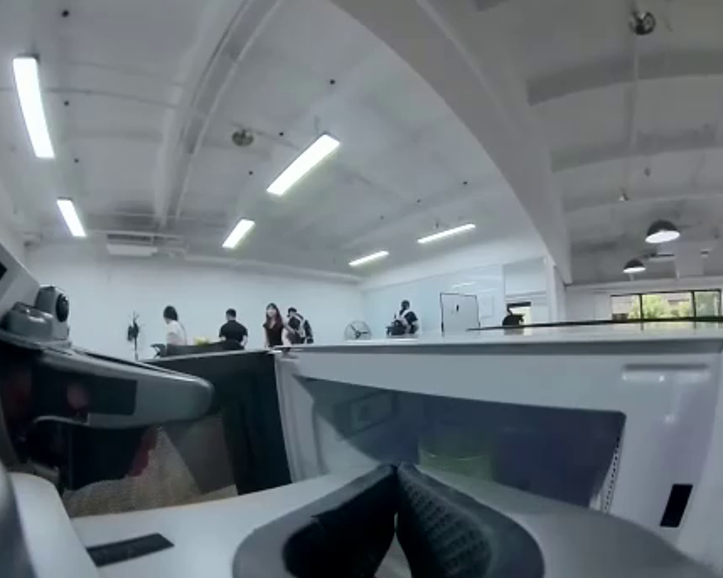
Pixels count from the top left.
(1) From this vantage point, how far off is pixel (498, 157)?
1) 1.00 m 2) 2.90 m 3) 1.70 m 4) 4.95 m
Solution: 3
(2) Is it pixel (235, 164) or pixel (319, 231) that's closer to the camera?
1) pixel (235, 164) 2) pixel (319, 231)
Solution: 1
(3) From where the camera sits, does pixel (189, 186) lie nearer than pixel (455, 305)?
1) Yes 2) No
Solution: 1
